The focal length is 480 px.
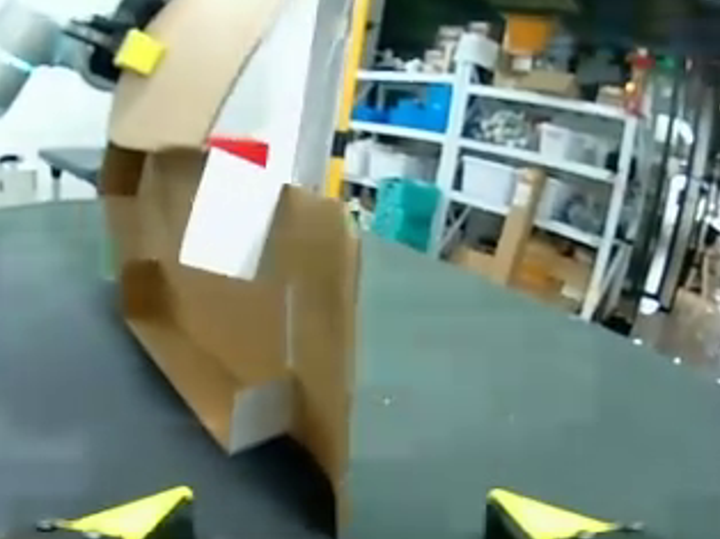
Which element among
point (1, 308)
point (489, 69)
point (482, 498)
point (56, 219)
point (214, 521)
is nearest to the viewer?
point (214, 521)

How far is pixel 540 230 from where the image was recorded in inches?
108.44

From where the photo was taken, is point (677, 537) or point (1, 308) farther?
point (1, 308)

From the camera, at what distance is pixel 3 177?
2159 millimetres

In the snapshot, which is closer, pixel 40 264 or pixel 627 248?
pixel 40 264

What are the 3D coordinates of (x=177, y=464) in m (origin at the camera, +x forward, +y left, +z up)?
(0.214, 0.091, -0.097)

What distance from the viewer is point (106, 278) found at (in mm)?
441

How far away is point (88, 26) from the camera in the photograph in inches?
11.96

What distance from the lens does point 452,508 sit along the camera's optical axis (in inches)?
8.63

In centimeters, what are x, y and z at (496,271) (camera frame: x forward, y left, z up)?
(267.1, -77.9, -0.6)

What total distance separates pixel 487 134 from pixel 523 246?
2.524 feet

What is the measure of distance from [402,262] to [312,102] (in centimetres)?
330.6

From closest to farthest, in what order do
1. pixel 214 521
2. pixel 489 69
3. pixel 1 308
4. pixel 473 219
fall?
pixel 214 521
pixel 1 308
pixel 489 69
pixel 473 219

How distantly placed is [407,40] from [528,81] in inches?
59.15

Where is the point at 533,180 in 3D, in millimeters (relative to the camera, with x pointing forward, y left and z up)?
(2543, -968, 511)

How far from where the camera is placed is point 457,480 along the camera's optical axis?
24.2 cm

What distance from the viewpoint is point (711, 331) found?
3602 millimetres

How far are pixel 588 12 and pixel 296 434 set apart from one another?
352.6cm

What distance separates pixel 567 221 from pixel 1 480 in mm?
2861

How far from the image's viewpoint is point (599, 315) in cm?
262.7

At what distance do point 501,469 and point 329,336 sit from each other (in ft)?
0.497

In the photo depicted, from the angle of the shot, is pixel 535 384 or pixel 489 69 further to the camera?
pixel 489 69

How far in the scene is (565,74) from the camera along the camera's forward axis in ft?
7.838
